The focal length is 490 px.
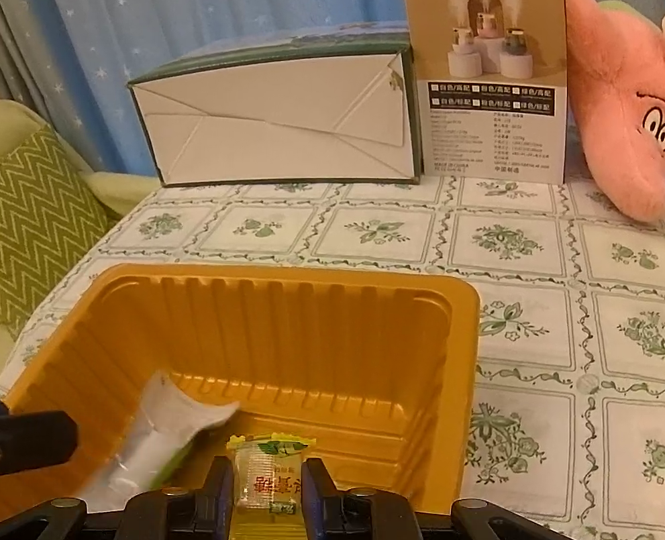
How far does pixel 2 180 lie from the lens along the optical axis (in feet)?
3.01

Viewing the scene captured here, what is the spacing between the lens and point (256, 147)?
46.5cm

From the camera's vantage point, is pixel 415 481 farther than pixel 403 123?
No

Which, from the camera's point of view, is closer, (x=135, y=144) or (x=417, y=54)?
(x=417, y=54)

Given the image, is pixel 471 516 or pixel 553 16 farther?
pixel 553 16

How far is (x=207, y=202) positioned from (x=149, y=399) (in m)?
0.24

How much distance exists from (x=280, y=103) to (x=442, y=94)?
0.14m

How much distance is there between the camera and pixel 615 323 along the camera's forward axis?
10.88 inches

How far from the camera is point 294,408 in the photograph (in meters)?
0.26

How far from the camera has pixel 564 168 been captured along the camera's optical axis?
414 millimetres

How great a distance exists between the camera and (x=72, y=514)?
7.4 cm

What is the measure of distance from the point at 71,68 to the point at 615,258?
1249mm

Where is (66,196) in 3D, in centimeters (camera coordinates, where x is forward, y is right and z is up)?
(101.2, -58.8, 18.4)

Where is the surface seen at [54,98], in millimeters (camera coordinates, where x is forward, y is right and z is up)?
(1124, -705, 483)

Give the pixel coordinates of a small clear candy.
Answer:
(268,477)

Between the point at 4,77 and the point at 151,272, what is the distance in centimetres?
135.1

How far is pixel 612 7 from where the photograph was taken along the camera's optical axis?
1.220ft

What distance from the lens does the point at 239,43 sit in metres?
0.51
